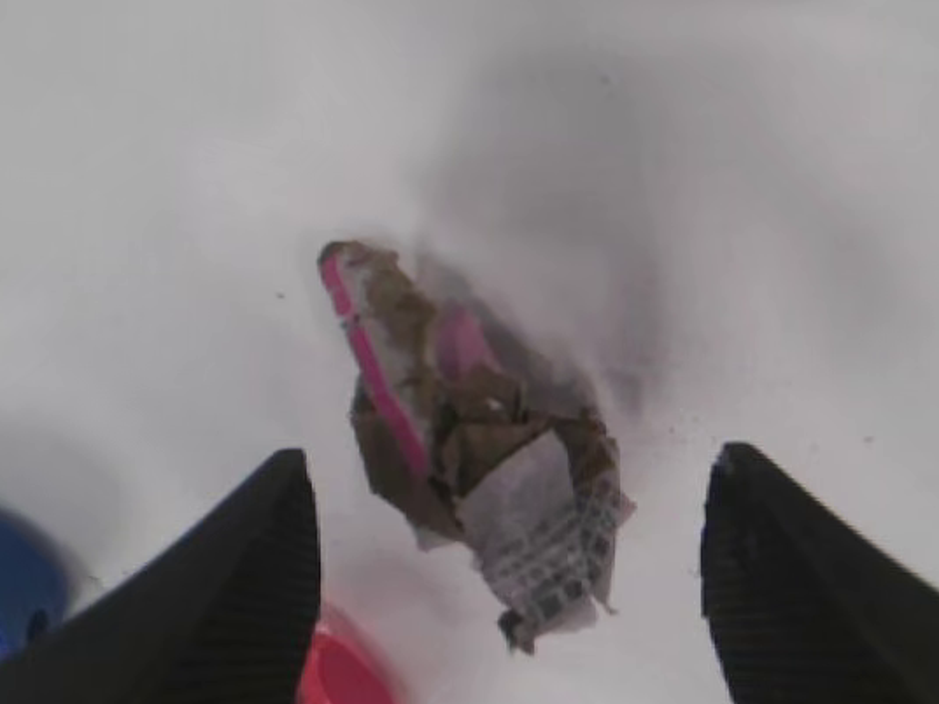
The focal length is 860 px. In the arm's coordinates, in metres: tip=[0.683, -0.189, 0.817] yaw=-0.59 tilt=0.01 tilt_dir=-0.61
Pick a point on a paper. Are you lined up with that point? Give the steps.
Paper: at (477, 449)
Where the gripper would land: (506, 471)
Gap right in the image ≈ -0.003 m
Gap up in the image ≈ 0.005 m
Image right, in the arm's axes = (cos(yaw), sin(yaw)) = (cos(-0.59), sin(-0.59)) = (0.831, -0.556)
Image up, in the arm's axes = (-sin(yaw), cos(yaw)) = (0.556, 0.831)
Move = gap right · image right + gap up · image up = -0.003 · (0.831, -0.556) + 0.005 · (0.556, 0.831) = (0.000, 0.006) m
New position = tip + move = (0.683, -0.189) + (0.000, 0.006) = (0.683, -0.183) m
Distance to move = √(0.000² + 0.006²) = 0.006 m
Lined up (within 0.02 m)? 0.006 < 0.02, so yes
